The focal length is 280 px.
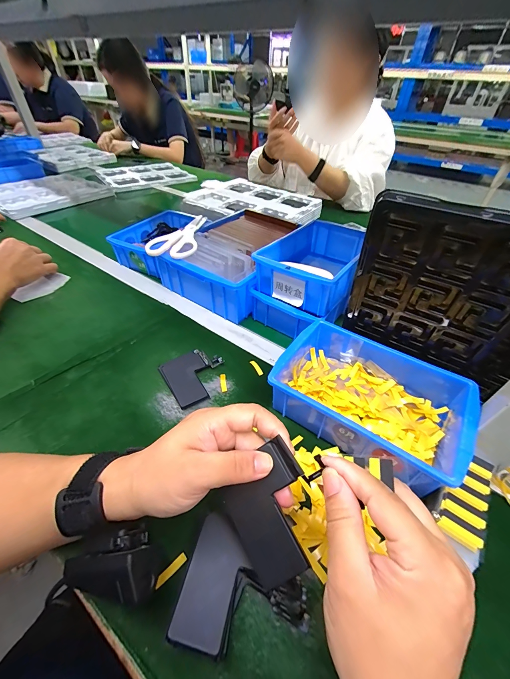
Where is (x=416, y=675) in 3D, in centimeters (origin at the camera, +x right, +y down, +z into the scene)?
(6.5, 13.4, 11.0)

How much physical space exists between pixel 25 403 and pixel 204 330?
0.250 metres

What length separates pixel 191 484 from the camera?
0.560 feet

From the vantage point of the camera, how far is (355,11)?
816 millimetres

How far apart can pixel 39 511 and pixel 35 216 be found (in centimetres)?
93.7

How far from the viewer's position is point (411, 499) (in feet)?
0.518

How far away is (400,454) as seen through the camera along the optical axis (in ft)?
0.821

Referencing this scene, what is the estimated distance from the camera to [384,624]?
0.389 feet

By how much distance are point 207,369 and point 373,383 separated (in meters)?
0.226

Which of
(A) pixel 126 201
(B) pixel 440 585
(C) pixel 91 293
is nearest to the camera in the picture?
(B) pixel 440 585

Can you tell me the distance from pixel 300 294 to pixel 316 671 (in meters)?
0.358

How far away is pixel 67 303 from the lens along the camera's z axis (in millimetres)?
508

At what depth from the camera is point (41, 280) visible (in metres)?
0.549

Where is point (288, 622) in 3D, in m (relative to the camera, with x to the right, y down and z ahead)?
(0.026, 0.218, 0.213)

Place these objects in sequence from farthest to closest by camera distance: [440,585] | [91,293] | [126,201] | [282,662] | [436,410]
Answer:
[126,201], [91,293], [436,410], [282,662], [440,585]

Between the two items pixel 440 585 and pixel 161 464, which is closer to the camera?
pixel 440 585

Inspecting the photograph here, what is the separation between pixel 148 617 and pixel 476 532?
0.271m

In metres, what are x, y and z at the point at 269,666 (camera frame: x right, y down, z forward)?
(0.010, 0.232, 0.196)

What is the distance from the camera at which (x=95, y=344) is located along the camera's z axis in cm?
42.3

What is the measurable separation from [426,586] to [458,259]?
24.2 cm

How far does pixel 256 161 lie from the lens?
43.86 inches

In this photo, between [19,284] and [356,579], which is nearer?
[356,579]
